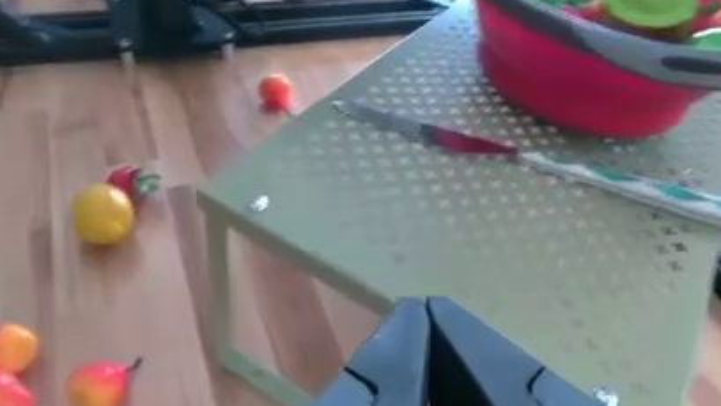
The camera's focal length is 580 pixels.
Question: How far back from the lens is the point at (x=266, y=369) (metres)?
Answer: 0.376 m from the camera.

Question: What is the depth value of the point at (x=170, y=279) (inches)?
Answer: Its depth is about 16.6 in.

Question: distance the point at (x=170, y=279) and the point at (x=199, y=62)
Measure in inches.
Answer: Looks like 12.1 in.

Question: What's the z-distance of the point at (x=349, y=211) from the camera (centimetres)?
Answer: Approximately 27.6 cm.

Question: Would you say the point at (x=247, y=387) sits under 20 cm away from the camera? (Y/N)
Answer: N

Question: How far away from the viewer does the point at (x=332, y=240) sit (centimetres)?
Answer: Around 26.1 cm.

